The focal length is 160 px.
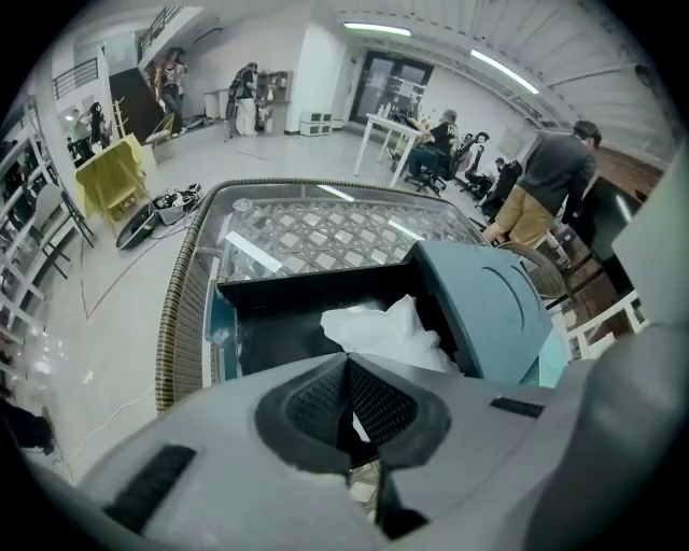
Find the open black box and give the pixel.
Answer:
(268, 323)

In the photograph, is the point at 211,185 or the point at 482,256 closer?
the point at 482,256

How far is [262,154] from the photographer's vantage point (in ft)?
6.134

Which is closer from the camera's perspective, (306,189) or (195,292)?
(195,292)

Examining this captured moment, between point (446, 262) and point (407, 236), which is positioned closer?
point (446, 262)

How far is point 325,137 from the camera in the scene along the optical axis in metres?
3.057

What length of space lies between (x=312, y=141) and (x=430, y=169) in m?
2.281

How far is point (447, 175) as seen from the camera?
1876mm

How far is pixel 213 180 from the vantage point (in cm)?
130.6

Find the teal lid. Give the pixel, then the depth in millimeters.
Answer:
(483, 307), 116 millimeters

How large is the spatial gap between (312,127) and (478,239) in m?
4.032

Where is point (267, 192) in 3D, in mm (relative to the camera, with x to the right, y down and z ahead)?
(-136, -145, 250)

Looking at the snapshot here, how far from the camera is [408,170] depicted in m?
2.309

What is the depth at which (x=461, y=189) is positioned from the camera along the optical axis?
3.176 metres

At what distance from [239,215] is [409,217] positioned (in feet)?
1.051

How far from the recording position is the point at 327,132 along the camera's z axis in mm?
3228

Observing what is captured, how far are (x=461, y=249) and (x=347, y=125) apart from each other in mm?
5773

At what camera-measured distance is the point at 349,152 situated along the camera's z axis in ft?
8.588

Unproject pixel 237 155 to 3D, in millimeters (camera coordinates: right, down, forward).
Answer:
(-1536, -1697, 1746)
